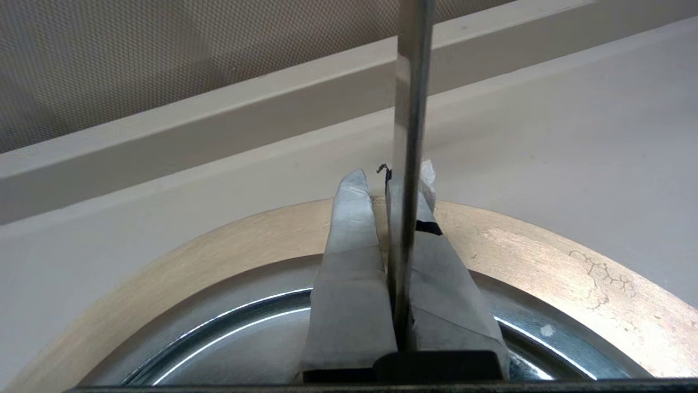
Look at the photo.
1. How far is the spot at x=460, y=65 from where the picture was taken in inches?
It's about 6.3 inches away.
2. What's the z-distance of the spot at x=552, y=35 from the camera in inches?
Close to 6.2 inches.
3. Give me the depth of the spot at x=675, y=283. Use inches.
It's 4.4 inches away.
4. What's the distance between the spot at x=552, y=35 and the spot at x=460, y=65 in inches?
My estimate is 1.7 inches.
